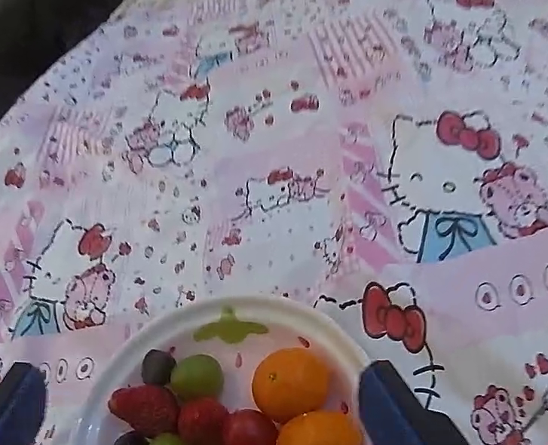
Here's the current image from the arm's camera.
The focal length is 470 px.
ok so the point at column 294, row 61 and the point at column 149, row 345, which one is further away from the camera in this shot That would be the point at column 294, row 61.
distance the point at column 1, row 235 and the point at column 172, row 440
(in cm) They're about 29.9 cm apart.
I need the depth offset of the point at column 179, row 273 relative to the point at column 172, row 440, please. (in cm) 9.3 cm more distance.
